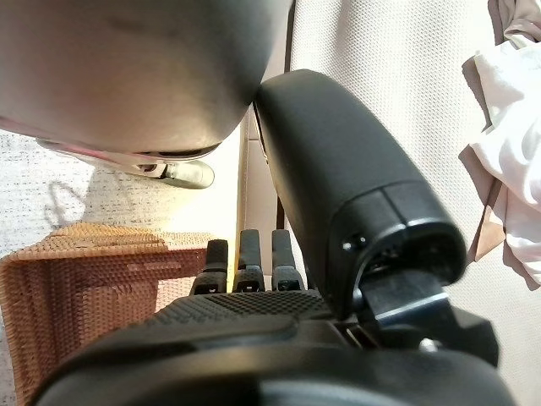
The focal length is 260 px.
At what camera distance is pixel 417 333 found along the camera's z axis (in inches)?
1.98

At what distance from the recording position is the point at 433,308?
0.168 ft

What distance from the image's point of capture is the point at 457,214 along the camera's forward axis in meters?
0.284

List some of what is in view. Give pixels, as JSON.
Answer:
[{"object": "woven brown basket", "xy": [94, 280]}]

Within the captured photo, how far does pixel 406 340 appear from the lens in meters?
0.050
